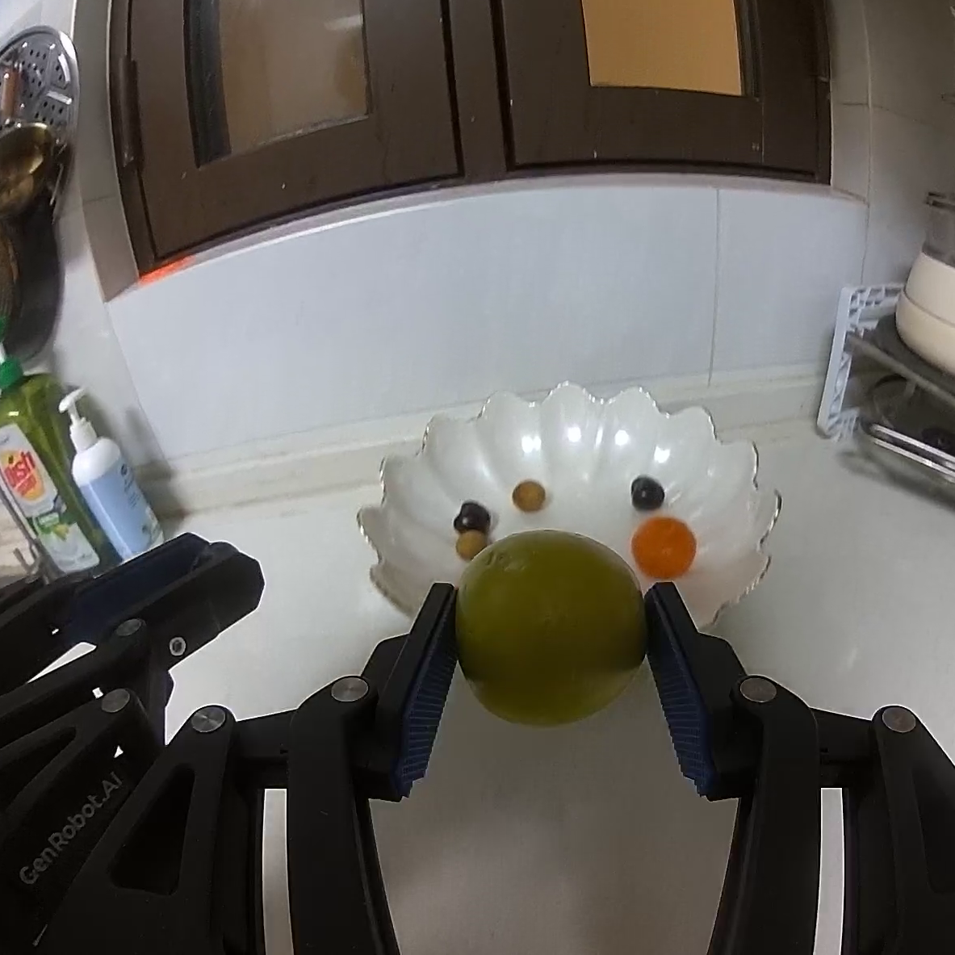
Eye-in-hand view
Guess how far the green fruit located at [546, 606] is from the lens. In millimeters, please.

Looks like 99 millimeters.

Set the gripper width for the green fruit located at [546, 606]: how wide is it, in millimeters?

Just about 41 millimeters.

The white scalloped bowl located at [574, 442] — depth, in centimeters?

Looks like 44.3 centimeters.

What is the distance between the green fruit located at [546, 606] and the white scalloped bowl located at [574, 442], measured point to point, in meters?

Just about 0.348 meters.

